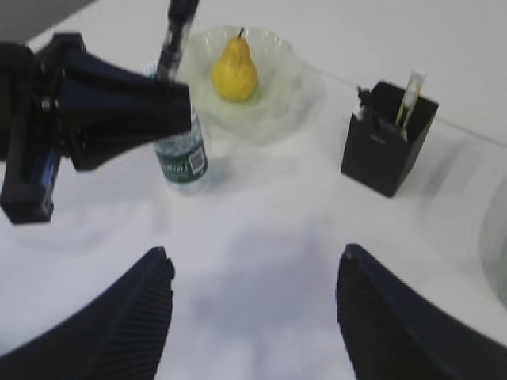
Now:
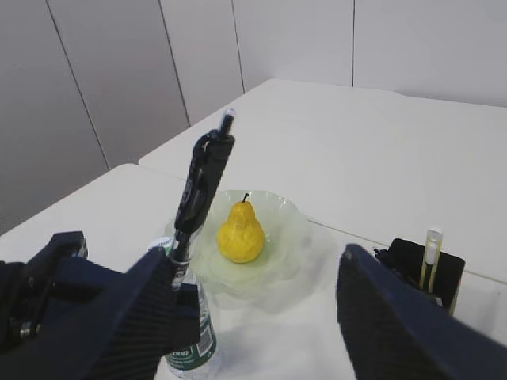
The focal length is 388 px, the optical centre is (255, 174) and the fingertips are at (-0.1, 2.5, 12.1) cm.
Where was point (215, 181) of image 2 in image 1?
out of view
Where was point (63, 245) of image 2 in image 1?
[65, 43]
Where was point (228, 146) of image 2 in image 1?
out of view
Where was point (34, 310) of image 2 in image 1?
[50, 91]
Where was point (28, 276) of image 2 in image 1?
[40, 61]
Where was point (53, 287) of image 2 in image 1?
[63, 75]
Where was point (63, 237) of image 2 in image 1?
[63, 37]
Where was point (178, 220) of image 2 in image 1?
[171, 11]
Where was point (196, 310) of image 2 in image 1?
[187, 105]
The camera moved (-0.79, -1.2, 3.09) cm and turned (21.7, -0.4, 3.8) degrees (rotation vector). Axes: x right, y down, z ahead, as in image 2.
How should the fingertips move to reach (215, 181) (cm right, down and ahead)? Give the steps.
Match in image 1: out of view, so can't triangulate
Depth ≈ 17.0 cm
Right of the camera = (x − centre x) × depth ÷ focal length = (215 − 255) × 17.0 ÷ 388 = -1.8 cm
Down from the camera = (y − centre y) × depth ÷ focal length = (181 − 174) × 17.0 ÷ 388 = 0.3 cm
From the fingertips = (right, down, depth) − fingertips = (-1.8, 0.3, 17.0) − (-0.1, 2.5, 12.1) = (-1.7, -2.2, 4.9) cm
Is that point where the fingertips would close? no
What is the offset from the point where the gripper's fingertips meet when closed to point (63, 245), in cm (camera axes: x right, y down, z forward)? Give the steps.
Match in image 1: (65, 43)
Lens distortion: too large to triangulate
Depth ≈ 24.4 cm
Right of the camera ≈ -11.9 cm
Down from the camera ≈ 4.4 cm
From the fingertips = (right, down, depth) − fingertips = (-11.9, 4.4, 24.4) − (-0.1, 2.5, 12.1) = (-11.8, 1.9, 12.3) cm
Is that point where the fingertips would close? no
